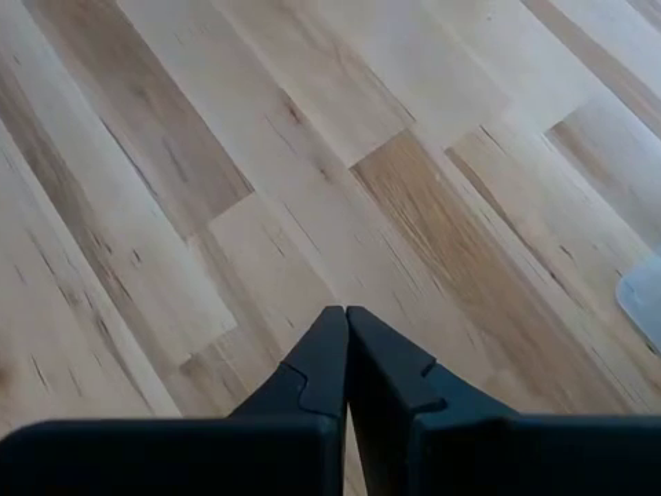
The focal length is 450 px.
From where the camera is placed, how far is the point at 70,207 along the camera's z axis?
221 millimetres

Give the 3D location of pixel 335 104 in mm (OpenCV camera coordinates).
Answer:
(2, -76, 235)

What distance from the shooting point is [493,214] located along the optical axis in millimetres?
223

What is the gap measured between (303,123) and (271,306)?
0.315 ft

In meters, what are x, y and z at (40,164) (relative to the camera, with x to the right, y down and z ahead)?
(-0.153, -0.044, 0.226)

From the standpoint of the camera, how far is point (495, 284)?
8.46 inches

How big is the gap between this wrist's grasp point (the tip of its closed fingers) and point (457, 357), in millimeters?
116

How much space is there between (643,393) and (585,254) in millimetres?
66

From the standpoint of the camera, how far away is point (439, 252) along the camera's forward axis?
218 millimetres

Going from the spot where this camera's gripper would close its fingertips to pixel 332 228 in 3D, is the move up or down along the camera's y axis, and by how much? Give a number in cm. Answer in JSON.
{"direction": "up", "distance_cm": 2.9}

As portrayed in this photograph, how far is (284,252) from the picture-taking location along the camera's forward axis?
21.7 centimetres

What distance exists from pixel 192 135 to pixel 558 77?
0.194 m

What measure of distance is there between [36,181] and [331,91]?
0.530 feet

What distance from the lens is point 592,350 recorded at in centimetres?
20.9

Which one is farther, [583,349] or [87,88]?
[87,88]

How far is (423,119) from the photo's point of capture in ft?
0.766

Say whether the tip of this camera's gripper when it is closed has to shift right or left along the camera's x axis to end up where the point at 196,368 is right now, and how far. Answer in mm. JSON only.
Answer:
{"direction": "left", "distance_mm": 67}

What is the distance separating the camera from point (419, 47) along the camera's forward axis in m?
0.243

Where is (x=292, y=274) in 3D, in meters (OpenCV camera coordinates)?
(-0.018, 0.013, 0.215)

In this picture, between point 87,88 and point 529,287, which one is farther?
point 87,88

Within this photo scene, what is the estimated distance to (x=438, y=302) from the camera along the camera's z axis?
0.213 metres

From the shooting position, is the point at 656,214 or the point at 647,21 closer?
the point at 656,214

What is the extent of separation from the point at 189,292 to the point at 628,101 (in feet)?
0.797

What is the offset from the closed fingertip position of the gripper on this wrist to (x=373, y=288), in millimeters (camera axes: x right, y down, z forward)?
(16, 0, 105)

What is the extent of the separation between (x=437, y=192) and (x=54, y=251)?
0.194 m
